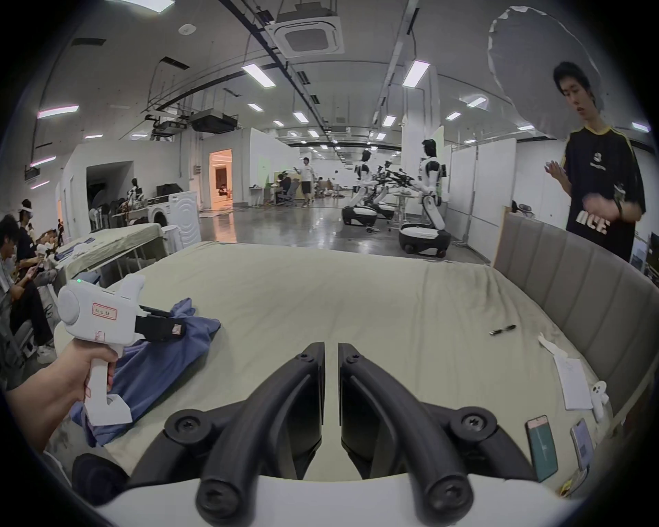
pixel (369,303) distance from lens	0.60m
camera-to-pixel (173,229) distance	1.83m
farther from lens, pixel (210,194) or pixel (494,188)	pixel (210,194)
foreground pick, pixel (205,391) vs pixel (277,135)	pixel (205,391)
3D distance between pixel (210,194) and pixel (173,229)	6.02m
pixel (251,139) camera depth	5.84m
